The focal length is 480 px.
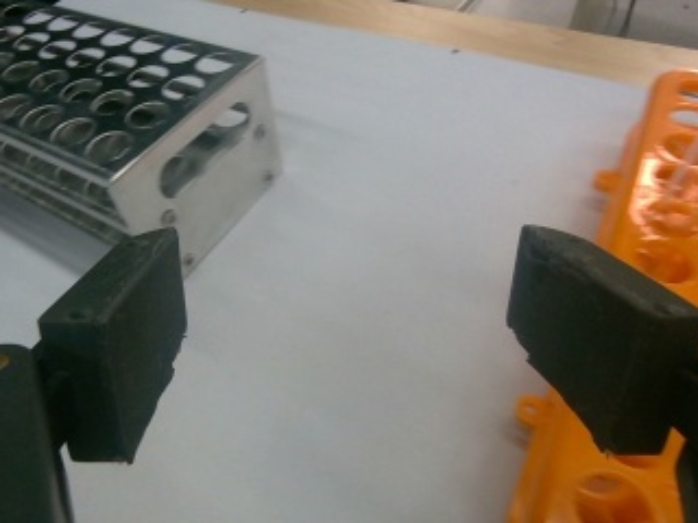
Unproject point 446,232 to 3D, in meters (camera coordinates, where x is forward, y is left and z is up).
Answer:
(0.249, -0.049, 0.015)

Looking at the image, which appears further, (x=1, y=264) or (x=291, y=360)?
(x=1, y=264)

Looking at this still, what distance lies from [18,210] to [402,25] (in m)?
0.340

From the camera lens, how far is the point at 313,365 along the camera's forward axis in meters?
0.205

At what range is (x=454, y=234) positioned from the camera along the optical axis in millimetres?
248

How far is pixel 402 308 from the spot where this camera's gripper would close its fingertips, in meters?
0.112

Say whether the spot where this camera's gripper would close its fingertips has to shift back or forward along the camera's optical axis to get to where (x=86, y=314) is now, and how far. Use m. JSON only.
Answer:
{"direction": "back", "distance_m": 0.046}

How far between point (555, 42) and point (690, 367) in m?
0.387

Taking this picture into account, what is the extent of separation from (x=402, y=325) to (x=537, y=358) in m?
0.119

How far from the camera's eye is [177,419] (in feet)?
0.630

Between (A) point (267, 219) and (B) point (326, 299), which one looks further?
(A) point (267, 219)

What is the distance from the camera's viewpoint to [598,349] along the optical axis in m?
0.082

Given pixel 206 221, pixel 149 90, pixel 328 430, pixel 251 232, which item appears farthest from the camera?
pixel 251 232

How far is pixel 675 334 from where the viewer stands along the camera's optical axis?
7.3cm

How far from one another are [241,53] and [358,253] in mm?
115

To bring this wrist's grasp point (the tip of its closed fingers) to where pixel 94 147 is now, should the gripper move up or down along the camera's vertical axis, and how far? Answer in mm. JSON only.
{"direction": "up", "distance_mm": 54}

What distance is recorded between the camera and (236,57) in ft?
0.746

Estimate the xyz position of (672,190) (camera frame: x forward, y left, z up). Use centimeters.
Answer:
(19.3, -12.5, 2.8)

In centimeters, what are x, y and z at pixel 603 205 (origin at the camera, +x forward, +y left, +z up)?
(25.4, -13.1, 2.9)

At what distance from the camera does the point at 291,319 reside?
0.723ft

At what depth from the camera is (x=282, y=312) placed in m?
0.222

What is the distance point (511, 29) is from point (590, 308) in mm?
395

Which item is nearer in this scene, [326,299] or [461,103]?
[326,299]

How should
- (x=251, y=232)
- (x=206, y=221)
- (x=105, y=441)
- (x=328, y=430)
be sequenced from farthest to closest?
(x=251, y=232) > (x=206, y=221) > (x=328, y=430) > (x=105, y=441)

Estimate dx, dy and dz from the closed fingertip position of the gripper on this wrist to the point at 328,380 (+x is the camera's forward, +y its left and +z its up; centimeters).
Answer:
(8.8, 0.9, -4.4)

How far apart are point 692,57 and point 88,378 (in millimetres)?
451

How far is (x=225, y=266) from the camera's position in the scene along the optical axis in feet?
0.790
